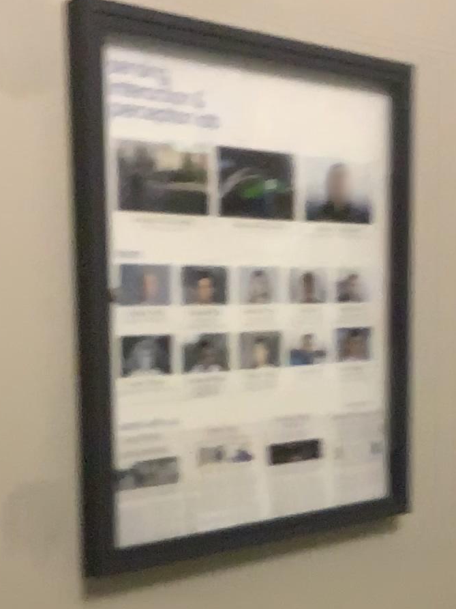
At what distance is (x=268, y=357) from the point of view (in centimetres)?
253

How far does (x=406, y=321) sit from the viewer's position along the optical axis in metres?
2.85

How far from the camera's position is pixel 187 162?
238 centimetres

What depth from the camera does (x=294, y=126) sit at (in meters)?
2.58

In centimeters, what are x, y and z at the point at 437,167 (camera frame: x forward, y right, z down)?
(294, 56, -36)

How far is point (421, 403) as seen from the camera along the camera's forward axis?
2.90m

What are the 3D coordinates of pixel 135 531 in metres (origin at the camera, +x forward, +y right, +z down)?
(2.28, -0.19, 0.47)

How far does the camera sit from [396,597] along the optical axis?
285cm

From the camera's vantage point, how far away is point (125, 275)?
7.47ft

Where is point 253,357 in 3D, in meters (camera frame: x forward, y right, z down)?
(2.50, 0.06, 0.12)

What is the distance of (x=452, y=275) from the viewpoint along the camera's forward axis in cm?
299

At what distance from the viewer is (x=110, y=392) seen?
224 centimetres
